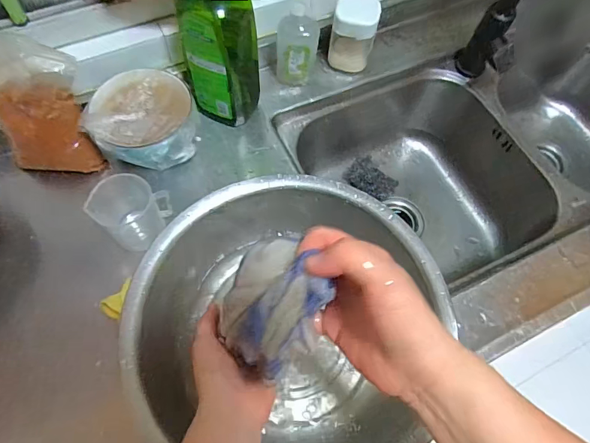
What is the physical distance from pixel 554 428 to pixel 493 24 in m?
0.610

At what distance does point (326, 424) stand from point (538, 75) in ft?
2.692

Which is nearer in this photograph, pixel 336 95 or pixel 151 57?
pixel 151 57

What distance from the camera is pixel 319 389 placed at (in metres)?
0.484

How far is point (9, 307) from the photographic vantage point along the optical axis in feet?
1.784

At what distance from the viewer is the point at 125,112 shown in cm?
56.3

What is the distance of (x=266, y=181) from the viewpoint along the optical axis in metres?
0.509

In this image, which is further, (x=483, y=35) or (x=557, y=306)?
(x=483, y=35)

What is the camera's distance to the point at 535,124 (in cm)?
88.9

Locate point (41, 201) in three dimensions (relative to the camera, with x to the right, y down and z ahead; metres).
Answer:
(-0.362, -0.028, 0.593)

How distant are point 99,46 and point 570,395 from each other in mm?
1466

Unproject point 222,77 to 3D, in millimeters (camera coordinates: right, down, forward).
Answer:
(-97, -193, 555)

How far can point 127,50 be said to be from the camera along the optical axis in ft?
1.923

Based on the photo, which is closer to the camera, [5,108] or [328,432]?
[328,432]

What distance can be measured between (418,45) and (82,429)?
2.547ft

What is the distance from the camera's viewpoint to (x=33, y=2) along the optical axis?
1.715 ft

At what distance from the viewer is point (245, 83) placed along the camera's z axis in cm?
60.5

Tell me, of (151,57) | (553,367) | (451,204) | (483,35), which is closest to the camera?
(151,57)

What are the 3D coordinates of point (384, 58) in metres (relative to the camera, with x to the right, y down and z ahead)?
(0.158, -0.289, 0.738)

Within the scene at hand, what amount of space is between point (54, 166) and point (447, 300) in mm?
529

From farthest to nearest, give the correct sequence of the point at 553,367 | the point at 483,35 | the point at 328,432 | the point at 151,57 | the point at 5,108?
the point at 553,367 > the point at 483,35 > the point at 151,57 > the point at 5,108 > the point at 328,432

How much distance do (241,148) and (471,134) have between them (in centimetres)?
43.7

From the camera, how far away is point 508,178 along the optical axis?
73.8 cm
